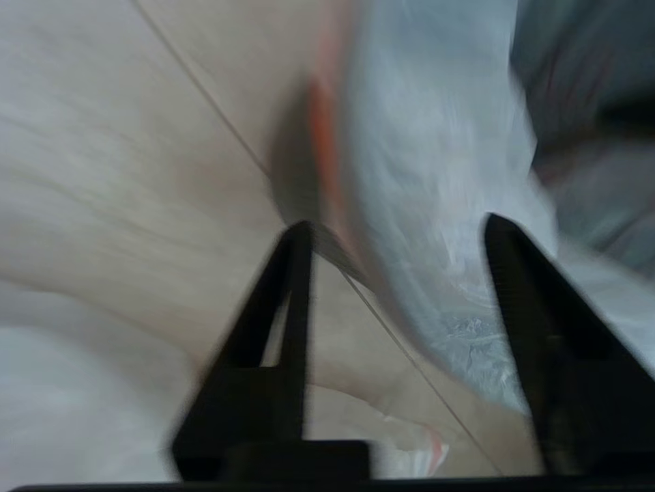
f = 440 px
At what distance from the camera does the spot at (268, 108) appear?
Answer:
It's 45.2 centimetres away.
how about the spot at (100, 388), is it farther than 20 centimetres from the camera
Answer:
yep
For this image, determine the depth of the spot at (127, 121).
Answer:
The depth is 41.9 centimetres.
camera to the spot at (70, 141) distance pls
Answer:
40.6 centimetres, roughly.
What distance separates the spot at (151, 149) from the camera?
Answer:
That's 42.8 centimetres.
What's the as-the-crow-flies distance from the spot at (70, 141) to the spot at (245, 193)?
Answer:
Just about 15.5 centimetres.
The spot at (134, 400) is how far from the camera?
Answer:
42.3 centimetres.
